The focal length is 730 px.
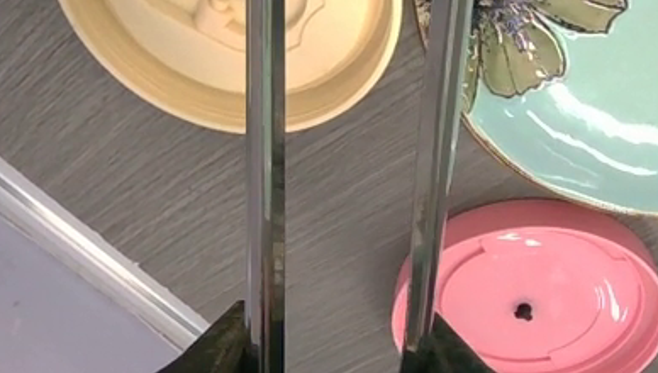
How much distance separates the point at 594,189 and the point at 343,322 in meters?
0.150

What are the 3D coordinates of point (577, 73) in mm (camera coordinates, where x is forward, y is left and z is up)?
(262, -89, 40)

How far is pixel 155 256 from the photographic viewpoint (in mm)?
358

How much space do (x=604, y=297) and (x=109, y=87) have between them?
23.5 cm

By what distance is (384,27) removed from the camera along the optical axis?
0.245 metres

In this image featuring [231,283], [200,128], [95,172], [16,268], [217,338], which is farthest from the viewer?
[16,268]

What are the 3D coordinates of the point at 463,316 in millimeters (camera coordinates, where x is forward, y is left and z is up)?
(350, -65, -63)

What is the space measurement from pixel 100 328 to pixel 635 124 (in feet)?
1.049

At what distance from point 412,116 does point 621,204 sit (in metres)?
0.087

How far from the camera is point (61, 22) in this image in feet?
0.940

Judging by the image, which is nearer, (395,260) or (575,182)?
(575,182)

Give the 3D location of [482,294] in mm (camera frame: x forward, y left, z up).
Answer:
(340, -72, -51)

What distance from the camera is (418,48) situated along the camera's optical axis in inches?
10.79

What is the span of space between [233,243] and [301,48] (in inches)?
4.60

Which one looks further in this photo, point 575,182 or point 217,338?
point 575,182

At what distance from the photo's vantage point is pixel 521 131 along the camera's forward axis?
0.886 ft

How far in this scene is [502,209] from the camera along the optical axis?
0.309 meters

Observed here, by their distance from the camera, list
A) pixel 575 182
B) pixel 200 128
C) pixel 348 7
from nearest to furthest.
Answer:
pixel 348 7
pixel 575 182
pixel 200 128

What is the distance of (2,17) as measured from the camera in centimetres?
28.8

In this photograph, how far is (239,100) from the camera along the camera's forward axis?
0.282 metres

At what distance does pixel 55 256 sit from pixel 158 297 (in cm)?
7.0

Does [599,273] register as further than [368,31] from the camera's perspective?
Yes

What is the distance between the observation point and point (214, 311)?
14.88 inches
